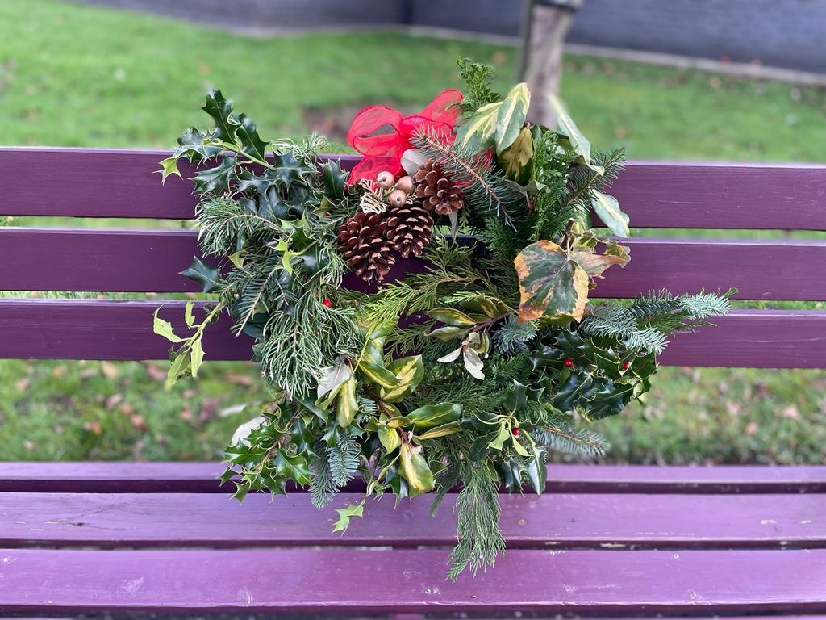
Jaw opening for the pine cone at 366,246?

40 mm

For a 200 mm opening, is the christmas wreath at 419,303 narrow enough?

no

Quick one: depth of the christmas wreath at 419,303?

778 mm

